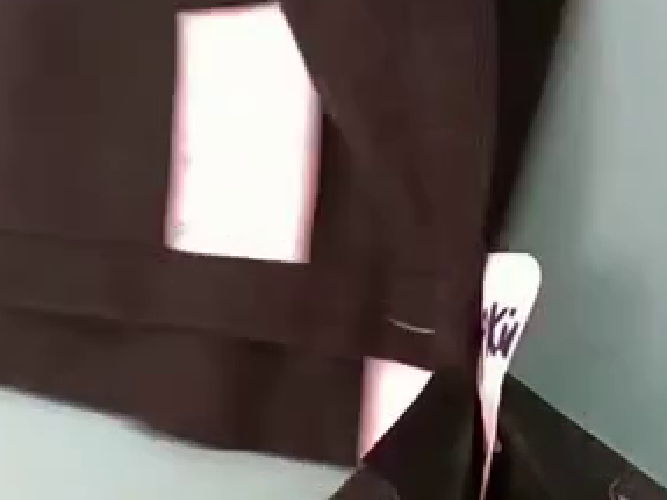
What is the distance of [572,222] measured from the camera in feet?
0.402

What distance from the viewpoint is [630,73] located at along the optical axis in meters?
0.119

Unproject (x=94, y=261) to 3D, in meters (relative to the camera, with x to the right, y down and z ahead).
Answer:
(-0.049, 0.003, 0.160)

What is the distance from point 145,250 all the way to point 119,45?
0.042 metres

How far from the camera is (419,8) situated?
132 millimetres

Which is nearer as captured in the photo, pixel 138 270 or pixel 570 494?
pixel 570 494

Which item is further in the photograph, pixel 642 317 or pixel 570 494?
pixel 642 317

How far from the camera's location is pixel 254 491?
0.147m

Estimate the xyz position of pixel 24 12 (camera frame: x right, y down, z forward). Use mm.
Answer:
(-64, -49, 164)

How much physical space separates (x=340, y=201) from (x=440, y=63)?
30 mm

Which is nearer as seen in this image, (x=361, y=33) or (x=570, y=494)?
(x=570, y=494)

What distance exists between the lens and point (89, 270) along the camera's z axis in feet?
0.524

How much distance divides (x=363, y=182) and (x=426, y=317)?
0.089 feet

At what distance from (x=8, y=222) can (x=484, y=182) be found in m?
0.103

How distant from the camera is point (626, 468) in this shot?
0.235 feet

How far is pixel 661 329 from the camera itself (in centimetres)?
11.4

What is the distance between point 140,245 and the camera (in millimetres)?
156

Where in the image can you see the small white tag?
[503, 308]
